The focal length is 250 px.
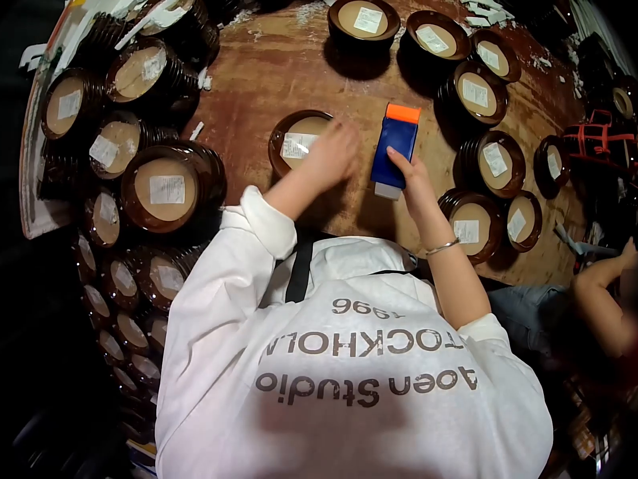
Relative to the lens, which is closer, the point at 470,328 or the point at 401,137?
the point at 470,328

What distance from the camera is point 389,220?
1.845ft

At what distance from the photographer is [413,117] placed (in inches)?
13.74

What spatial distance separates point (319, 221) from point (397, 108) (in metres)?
0.307

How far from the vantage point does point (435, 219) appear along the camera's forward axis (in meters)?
0.327

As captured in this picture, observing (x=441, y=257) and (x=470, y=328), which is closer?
(x=470, y=328)

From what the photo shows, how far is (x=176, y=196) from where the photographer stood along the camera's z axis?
0.370 meters

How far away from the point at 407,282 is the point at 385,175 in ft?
0.545

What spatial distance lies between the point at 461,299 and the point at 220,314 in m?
0.309

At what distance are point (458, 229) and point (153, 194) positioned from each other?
0.605m

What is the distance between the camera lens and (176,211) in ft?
1.212

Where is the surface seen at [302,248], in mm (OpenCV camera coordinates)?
(-34, 18, 494)

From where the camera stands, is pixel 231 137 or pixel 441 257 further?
pixel 231 137

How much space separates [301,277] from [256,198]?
0.605ft

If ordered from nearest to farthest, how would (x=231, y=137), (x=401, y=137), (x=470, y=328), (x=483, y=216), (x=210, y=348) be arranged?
(x=210, y=348) < (x=470, y=328) < (x=401, y=137) < (x=483, y=216) < (x=231, y=137)

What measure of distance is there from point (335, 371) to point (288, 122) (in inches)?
15.61

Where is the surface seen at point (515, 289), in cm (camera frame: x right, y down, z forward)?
(61.8, 15.1, 57.0)

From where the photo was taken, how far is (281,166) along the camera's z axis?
42.8 cm

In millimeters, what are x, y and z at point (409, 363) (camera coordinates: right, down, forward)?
(80, 107, 183)

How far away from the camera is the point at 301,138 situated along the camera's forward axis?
43.6 cm

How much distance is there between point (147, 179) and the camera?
33.7 centimetres

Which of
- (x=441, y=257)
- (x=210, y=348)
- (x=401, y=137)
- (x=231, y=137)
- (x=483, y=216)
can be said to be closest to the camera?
(x=210, y=348)

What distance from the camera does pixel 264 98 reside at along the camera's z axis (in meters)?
0.508
